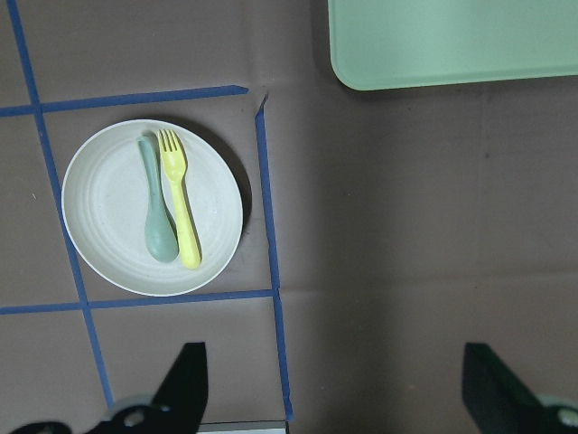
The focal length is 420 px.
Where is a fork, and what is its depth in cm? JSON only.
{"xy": [169, 144], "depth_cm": 45.5}
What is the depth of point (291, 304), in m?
0.52
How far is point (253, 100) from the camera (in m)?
0.45
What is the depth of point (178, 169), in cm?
46.3
